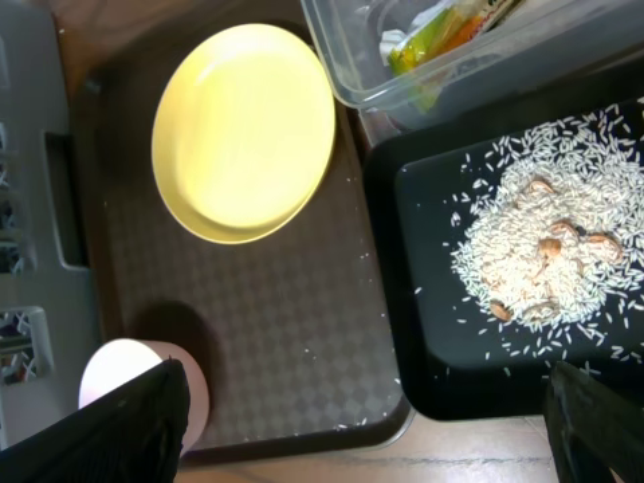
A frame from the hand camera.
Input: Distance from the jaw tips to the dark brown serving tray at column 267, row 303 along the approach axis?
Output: About 238 mm.
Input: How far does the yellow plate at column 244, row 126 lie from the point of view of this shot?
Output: About 380 mm.
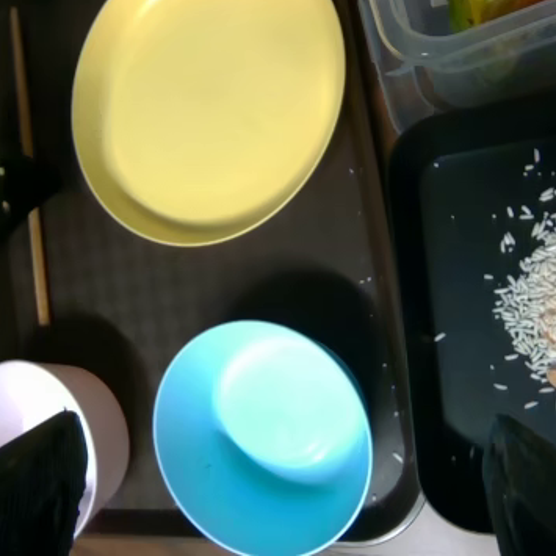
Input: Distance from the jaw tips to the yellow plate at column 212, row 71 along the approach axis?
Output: About 264 mm.
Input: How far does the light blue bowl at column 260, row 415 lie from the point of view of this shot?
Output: About 296 mm.
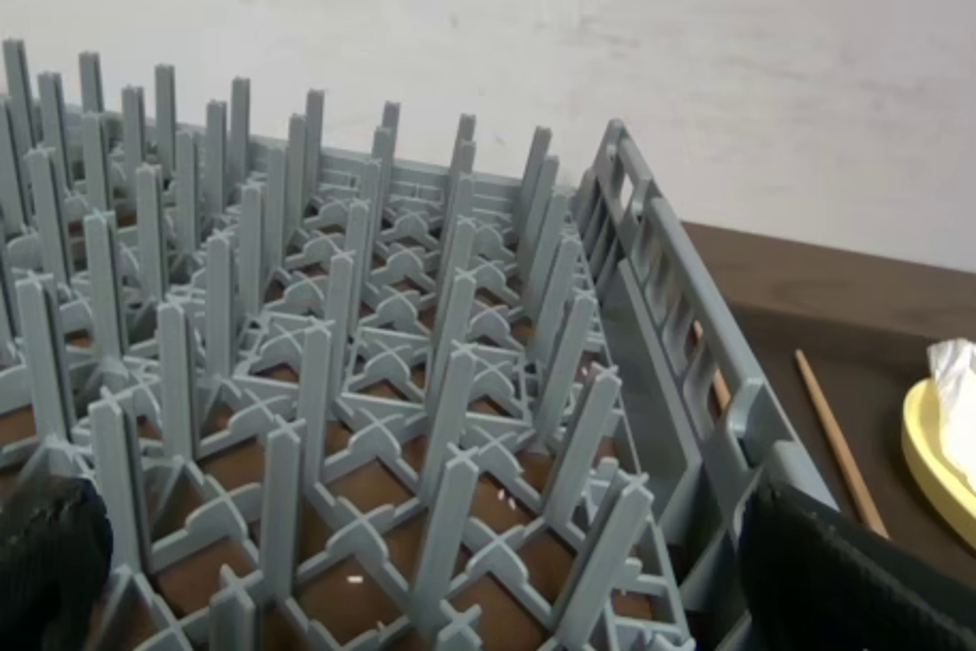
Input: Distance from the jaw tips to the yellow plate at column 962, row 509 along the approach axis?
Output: About 174 mm.
